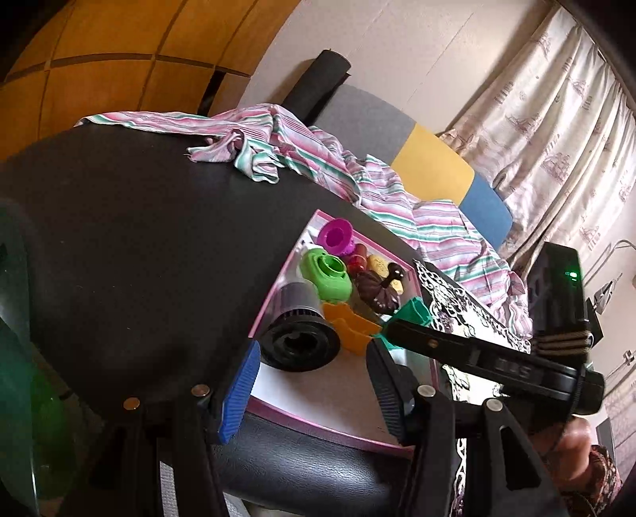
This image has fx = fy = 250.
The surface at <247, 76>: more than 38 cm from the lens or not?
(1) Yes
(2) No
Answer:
1
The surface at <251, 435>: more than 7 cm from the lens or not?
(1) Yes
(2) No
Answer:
1
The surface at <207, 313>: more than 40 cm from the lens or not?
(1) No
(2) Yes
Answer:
1
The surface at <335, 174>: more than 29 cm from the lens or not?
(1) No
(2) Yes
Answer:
2
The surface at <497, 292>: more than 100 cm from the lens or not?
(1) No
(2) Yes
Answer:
1
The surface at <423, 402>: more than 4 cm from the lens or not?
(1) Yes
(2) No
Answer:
1
